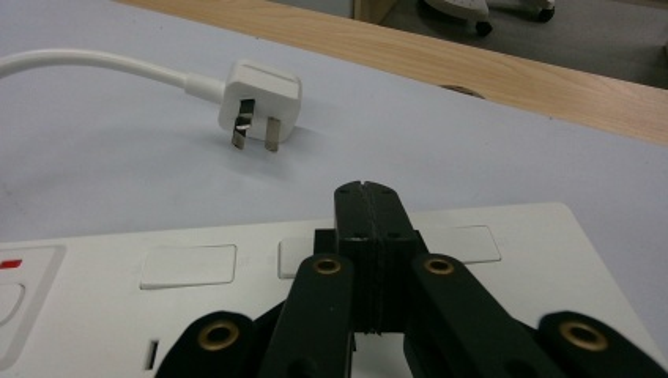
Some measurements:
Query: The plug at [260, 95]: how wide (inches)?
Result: 1.4 in
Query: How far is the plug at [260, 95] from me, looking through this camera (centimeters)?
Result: 15.7 cm
